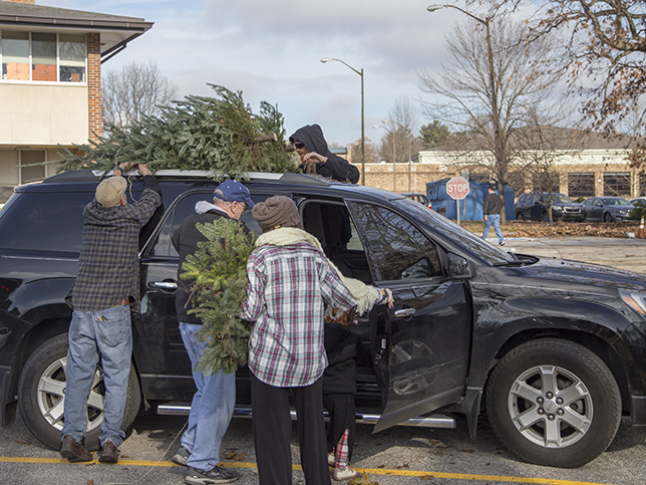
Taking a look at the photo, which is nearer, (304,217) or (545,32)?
(304,217)

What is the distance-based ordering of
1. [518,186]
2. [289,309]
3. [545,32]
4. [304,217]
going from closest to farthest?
1. [289,309]
2. [304,217]
3. [545,32]
4. [518,186]

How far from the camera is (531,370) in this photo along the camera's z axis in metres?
4.46

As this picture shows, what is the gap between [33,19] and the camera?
74.1 feet

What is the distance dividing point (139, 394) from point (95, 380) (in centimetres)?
33

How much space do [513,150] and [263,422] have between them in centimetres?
2823

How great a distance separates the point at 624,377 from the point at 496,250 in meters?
1.22

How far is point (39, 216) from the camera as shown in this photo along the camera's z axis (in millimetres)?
5023

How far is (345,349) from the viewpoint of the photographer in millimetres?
4187

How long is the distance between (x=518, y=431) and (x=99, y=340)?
9.11 ft

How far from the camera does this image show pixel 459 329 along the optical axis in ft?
14.8

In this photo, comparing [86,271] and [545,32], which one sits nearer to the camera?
[86,271]

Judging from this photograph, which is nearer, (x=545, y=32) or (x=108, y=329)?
(x=108, y=329)

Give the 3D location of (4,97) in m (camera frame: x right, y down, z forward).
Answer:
(-10.96, -4.97, 23.50)

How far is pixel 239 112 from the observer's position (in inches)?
204

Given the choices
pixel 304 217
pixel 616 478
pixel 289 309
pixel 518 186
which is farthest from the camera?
pixel 518 186

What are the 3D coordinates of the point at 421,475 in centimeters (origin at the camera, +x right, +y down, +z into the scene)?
(63, 148, 439)

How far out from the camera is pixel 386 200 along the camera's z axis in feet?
15.9

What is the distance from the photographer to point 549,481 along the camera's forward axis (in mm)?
4287

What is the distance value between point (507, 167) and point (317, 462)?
27.6 metres

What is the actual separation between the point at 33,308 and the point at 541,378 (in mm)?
3458

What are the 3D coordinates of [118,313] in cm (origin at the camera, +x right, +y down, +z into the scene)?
(-133, 46, 446)

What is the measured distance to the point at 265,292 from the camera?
350 centimetres
